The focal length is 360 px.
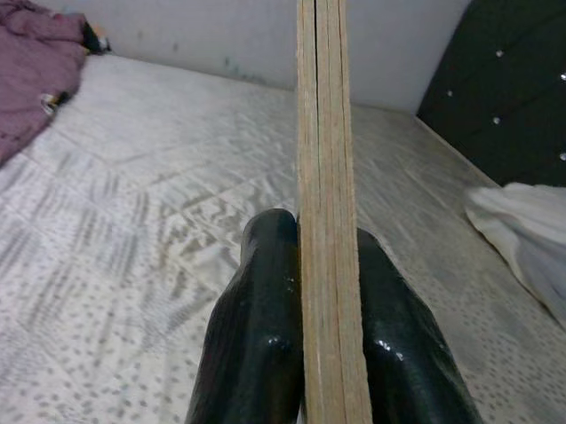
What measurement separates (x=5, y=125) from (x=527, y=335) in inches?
41.46

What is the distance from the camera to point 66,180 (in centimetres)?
64.6

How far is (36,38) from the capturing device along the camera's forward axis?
1058 mm

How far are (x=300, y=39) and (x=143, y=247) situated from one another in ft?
1.763

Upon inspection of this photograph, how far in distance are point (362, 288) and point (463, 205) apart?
40.90 inches

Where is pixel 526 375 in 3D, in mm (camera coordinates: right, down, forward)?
(374, 252, 545)

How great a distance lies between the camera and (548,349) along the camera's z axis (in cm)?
61.1

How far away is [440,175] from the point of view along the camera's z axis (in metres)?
1.124

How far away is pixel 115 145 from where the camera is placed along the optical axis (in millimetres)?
780

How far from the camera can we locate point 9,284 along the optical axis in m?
0.453

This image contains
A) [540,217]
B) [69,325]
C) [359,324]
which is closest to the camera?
[359,324]

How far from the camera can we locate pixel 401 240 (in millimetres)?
760

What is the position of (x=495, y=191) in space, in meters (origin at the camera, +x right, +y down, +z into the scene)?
(0.514, -0.050, 0.860)

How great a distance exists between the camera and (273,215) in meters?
0.089

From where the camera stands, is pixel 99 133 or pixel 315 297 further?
pixel 99 133

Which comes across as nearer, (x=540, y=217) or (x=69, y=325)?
(x=69, y=325)

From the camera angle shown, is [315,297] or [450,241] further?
[450,241]

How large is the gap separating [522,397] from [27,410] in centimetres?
61.9

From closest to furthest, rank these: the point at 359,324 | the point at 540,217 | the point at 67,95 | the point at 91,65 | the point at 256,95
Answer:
the point at 359,324 < the point at 540,217 < the point at 67,95 < the point at 91,65 < the point at 256,95

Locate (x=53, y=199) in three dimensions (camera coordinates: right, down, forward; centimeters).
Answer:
(-38.2, -2.1, 59.7)

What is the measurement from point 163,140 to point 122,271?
16.83 inches

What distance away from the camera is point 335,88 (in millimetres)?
71

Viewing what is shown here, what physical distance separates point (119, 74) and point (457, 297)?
1.114m
